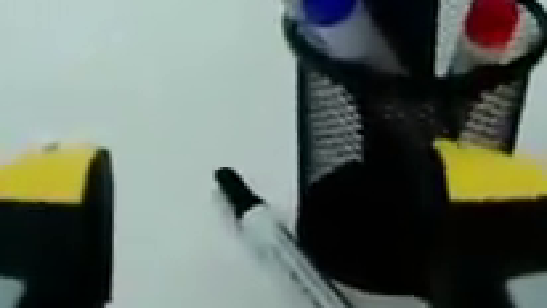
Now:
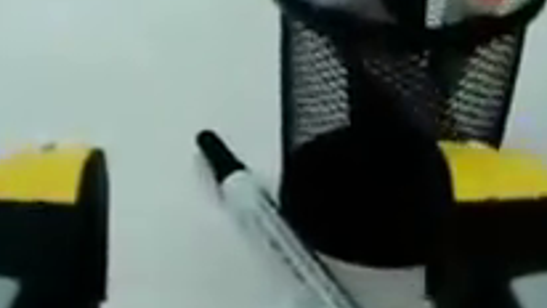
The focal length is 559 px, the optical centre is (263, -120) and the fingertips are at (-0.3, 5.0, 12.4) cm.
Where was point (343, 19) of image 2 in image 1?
[358, 71]
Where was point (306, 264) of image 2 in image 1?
[324, 293]
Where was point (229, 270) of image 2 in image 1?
[250, 302]
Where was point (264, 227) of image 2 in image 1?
[283, 259]
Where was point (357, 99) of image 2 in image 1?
[370, 140]
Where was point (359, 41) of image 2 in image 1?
[373, 90]
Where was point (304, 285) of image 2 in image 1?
out of view
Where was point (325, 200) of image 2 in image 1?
[341, 232]
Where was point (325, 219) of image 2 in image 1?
[341, 249]
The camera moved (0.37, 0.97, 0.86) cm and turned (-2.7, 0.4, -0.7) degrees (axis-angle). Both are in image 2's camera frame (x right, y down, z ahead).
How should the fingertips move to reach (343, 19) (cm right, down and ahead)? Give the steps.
In image 1: (358, 71)
Lens distortion: too large to triangulate
Depth by eye: about 13.7 cm
Right of the camera = (x - centre x) * depth / focal length = (343 - 263) * 13.7 / 559 = 2.0 cm
Down from the camera = (y - centre y) * depth / focal length = (19 - (-120)) * 13.7 / 559 = 3.4 cm
Offset = (right, down, depth) - fingertips = (2.0, 3.4, 13.7) - (-0.3, 5.0, 12.4) = (2.3, -1.6, 1.3) cm
Would closing now pinch that exact spot? maybe
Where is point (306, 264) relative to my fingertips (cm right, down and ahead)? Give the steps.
In image 1: (324, 293)
Lens distortion: too large to triangulate
Depth by eye: about 14.5 cm
Right of the camera: about 1.4 cm
Down from the camera: about 12.0 cm
Offset = (right, down, depth) - fingertips = (1.4, 12.0, 14.5) - (-0.3, 5.0, 12.4) = (1.7, 7.0, 2.1) cm
Would closing now pinch that exact spot? no
